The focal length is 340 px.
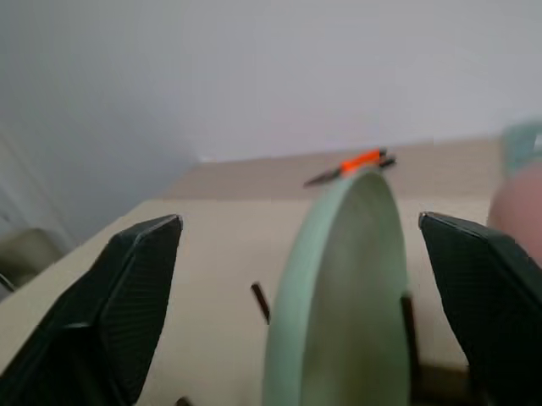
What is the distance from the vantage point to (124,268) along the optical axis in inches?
2.55

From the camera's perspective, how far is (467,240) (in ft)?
0.25

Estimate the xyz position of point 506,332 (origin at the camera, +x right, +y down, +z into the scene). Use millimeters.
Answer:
(47, 26, 65)

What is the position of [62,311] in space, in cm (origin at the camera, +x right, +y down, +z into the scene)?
(-3.5, 1.9, 5.7)

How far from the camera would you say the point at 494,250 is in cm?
6.7

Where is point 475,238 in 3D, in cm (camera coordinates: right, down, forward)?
(4.5, 0.8, 7.2)

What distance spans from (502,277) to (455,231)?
1.8 centimetres

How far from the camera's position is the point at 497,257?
6.6cm

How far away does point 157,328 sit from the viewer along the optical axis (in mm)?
75

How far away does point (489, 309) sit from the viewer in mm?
69

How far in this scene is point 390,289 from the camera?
0.752 feet

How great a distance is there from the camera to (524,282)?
6.1 cm

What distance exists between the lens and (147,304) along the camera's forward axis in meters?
0.07

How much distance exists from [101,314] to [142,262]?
1.6 centimetres
